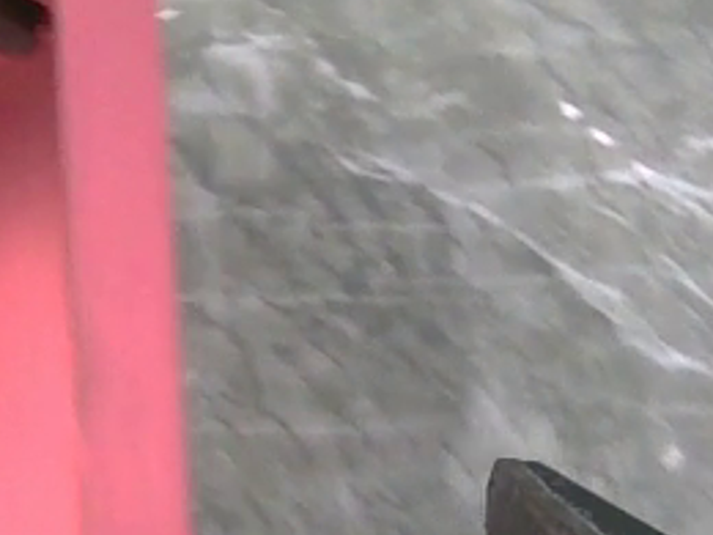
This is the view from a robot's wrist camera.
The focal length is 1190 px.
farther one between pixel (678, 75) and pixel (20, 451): Pixel (678, 75)
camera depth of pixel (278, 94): 32.7 cm
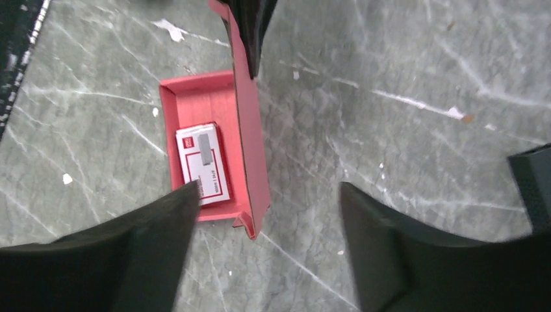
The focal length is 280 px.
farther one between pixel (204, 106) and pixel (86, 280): Pixel (204, 106)
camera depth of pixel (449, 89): 28.1 cm
